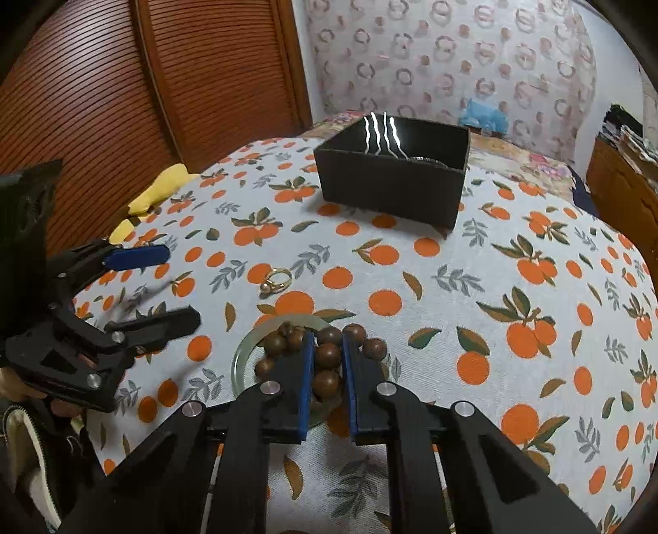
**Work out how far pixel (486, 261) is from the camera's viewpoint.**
Roughly 16.9cm from the viewpoint.

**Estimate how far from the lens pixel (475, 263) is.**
Estimated at 16.9cm.

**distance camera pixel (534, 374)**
It's about 10.8cm away.

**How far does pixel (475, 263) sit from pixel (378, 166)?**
roughly 10.7cm

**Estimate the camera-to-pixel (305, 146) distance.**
Somewhere near 35.3cm.

